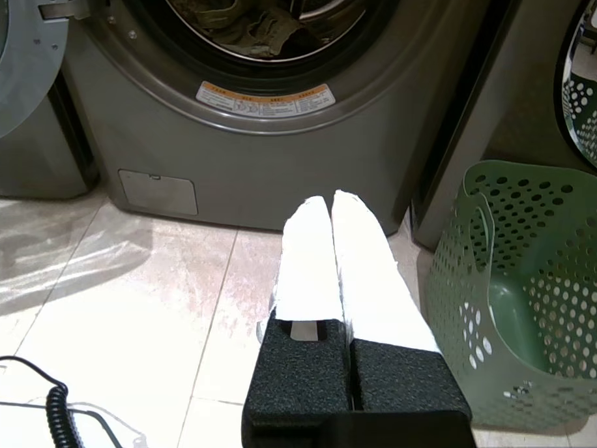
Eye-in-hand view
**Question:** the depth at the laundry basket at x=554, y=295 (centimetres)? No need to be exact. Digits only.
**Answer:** 83

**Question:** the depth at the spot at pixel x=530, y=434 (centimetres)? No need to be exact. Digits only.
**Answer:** 76

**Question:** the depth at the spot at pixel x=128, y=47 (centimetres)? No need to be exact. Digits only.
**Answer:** 71

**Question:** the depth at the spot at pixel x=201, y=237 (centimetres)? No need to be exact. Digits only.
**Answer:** 98

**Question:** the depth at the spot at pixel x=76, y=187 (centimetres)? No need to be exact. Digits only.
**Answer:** 100

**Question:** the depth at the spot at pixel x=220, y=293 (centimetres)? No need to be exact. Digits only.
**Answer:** 89

